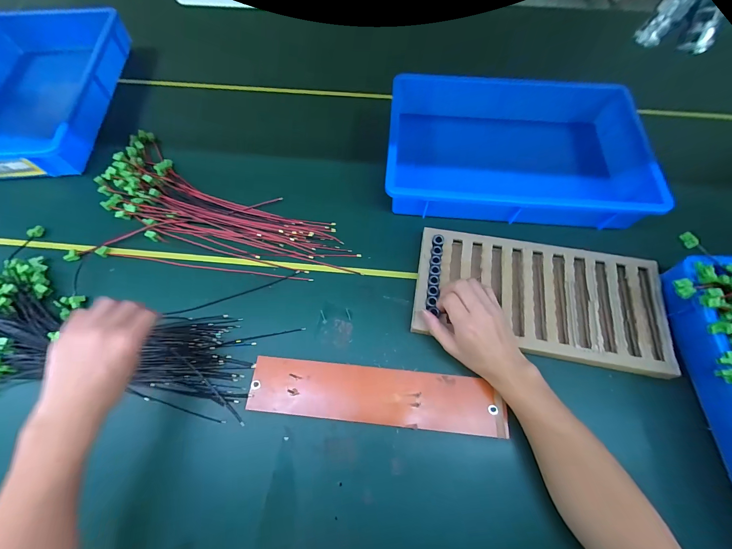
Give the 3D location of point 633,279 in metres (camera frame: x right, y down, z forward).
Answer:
(0.396, 0.007, 0.467)

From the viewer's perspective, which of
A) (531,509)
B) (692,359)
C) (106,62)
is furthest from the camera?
(106,62)

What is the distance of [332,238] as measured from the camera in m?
0.537

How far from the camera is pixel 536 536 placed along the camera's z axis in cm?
36.1

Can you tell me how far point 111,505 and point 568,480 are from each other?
1.739 ft

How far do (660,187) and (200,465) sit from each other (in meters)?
0.748

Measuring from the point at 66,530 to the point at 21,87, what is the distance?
947mm

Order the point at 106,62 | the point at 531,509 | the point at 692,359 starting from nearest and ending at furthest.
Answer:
1. the point at 531,509
2. the point at 692,359
3. the point at 106,62

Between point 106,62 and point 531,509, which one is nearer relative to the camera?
point 531,509

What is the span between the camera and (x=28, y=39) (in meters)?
0.739

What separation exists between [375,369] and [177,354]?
0.285m

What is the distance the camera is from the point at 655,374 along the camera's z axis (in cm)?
42.0

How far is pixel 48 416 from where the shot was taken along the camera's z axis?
30.6cm

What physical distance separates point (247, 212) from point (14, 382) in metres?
0.404

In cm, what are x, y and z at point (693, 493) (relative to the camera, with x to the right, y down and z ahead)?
(39.7, 26.6, 38.3)

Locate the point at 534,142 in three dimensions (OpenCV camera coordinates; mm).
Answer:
(341, -267, 636)

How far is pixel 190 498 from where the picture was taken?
15.02 inches

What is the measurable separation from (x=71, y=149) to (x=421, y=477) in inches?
31.16

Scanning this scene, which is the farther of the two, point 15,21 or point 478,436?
point 15,21

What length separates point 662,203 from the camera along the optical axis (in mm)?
460

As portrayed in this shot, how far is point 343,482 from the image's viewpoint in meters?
0.390

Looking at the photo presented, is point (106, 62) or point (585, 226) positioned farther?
point (106, 62)

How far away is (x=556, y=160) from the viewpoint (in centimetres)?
62.1
